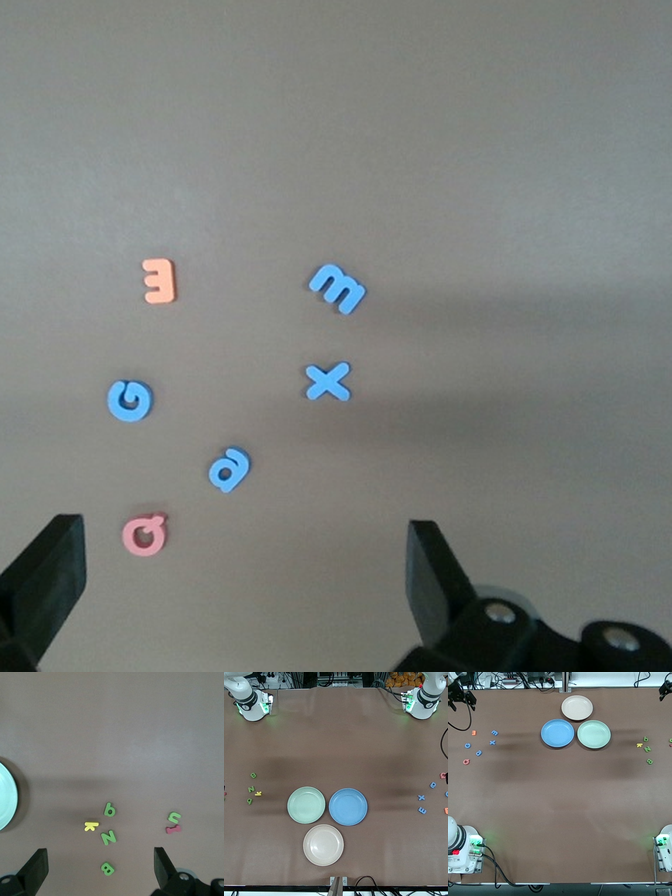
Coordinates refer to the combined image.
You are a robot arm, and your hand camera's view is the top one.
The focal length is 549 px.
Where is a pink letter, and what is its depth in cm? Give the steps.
Position in the image: (147, 532)
Endpoints: (124, 538), (166, 534)
Span in pixels = √((166 − 124)² + (538 − 534)²) = 42 px
True span ≈ 3.5 cm
Distance = focal length × true span / span in pixels = 549 × 3.5 / 42 = 45.8 cm
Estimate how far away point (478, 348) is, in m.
0.414
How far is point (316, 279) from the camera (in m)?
0.401
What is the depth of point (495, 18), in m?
0.384
